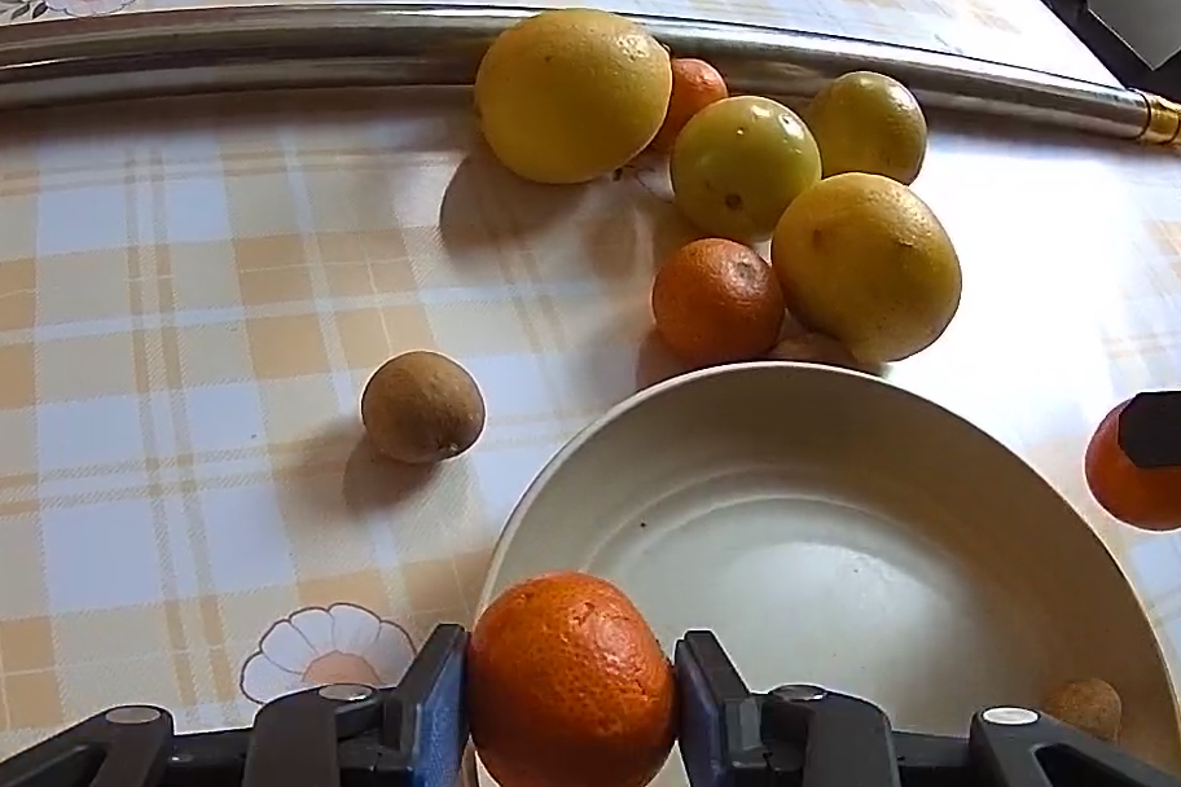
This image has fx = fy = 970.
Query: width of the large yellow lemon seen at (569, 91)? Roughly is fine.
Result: 58 mm
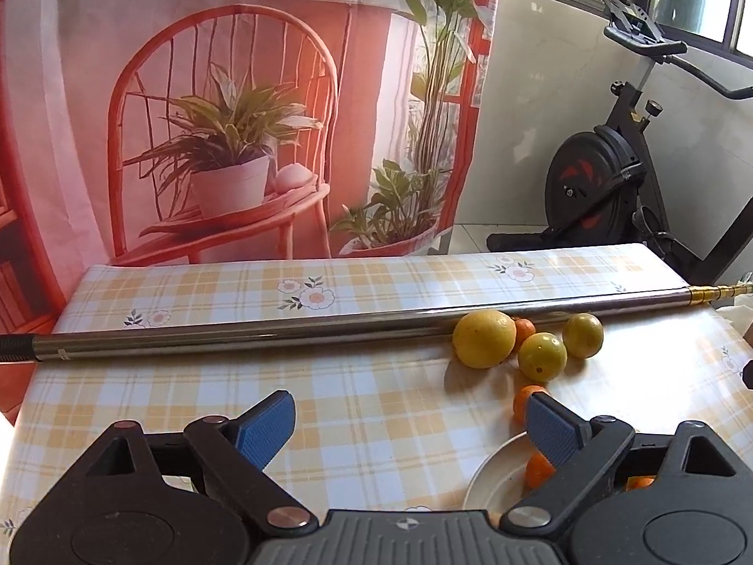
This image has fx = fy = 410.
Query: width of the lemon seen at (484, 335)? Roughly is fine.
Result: 59 mm
